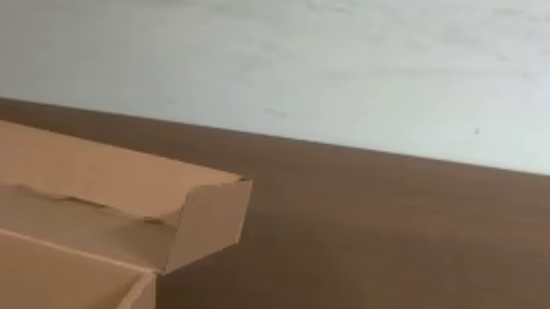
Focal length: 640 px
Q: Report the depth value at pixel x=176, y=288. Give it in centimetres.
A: 40.2 centimetres
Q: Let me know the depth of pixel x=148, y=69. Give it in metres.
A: 0.635 metres
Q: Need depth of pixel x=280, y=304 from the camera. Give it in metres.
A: 0.402 metres
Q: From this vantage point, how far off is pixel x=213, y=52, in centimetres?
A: 62.0 centimetres
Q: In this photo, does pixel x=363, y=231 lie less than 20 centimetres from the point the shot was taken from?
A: no
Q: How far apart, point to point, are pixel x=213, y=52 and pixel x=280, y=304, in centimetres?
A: 29.8 centimetres
